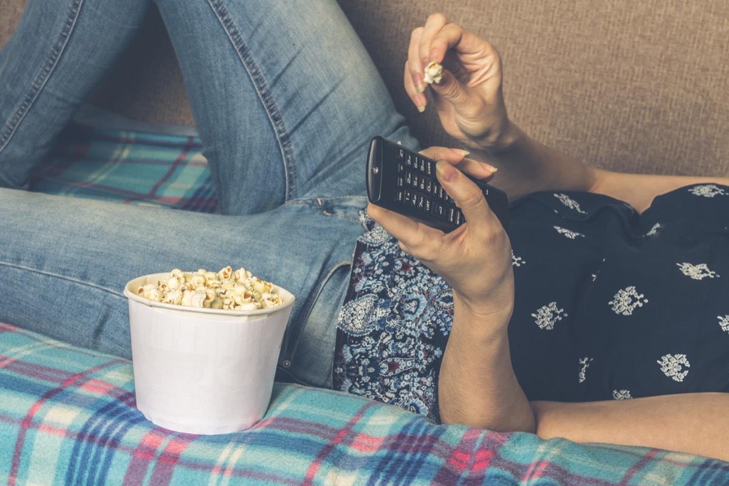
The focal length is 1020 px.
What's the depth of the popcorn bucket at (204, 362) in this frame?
98.5 cm
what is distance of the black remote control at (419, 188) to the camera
95.8 cm
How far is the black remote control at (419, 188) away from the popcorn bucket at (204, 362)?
26.7 cm
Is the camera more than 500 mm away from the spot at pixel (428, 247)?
yes
